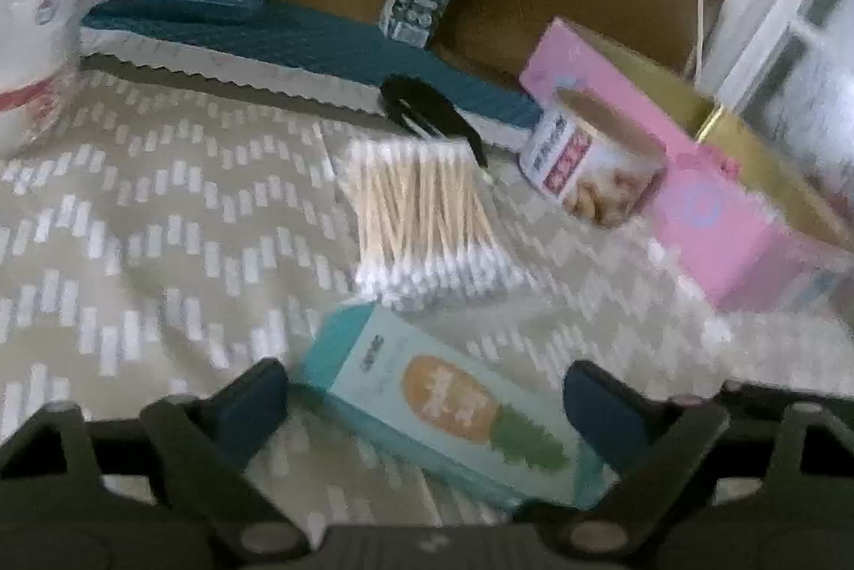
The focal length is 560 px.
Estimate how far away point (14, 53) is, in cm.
14.7
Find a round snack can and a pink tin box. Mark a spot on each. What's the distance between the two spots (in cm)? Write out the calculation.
Round snack can: pixel (587, 157), depth ≈ 31.3 cm
Pink tin box: pixel (745, 224), depth ≈ 29.6 cm
Difference across the image ≈ 10.4 cm
Depth difference = 31.3 - 29.6 = 1.7 cm
Straight-line distance = √(difference across the image² + depth difference²) = √(10.4² + 1.7²) = 10.5 cm
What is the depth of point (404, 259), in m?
0.201
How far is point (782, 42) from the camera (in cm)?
65.1
